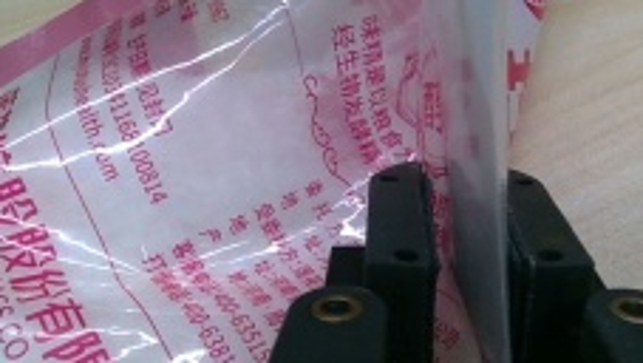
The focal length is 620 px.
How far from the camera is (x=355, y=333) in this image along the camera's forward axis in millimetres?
67

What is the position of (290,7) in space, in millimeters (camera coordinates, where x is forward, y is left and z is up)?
(121, 5, 33)

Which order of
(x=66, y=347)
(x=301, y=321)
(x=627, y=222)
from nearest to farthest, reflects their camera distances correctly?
(x=301, y=321) < (x=66, y=347) < (x=627, y=222)

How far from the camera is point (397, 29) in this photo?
0.12m

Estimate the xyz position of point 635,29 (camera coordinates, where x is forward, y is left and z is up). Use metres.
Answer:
(0.143, -0.077, 0.037)

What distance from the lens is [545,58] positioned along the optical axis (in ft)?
0.47

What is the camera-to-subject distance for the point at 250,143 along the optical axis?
4.44 inches

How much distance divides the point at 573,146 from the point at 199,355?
8.9cm

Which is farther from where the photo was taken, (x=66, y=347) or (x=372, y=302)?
(x=66, y=347)

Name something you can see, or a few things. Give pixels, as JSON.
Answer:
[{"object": "bag", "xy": [162, 163]}]

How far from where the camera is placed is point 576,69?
140 millimetres

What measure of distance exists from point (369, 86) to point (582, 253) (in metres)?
0.06

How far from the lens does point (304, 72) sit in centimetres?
11.9

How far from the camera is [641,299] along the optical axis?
7.0 cm

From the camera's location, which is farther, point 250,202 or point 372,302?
point 250,202

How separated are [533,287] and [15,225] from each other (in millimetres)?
77

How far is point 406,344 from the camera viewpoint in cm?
7.6
